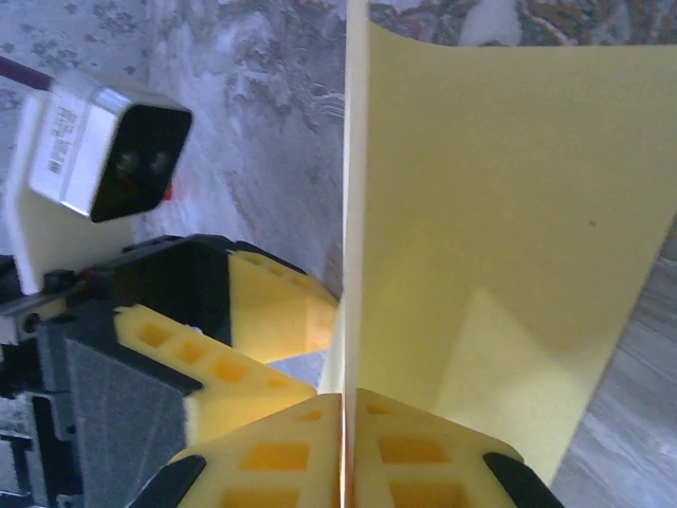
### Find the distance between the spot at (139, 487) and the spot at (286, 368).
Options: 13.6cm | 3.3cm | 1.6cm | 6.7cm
13.6cm

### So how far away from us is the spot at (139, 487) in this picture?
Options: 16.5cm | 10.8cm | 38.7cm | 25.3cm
10.8cm

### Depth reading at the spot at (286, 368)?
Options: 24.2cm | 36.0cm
24.2cm

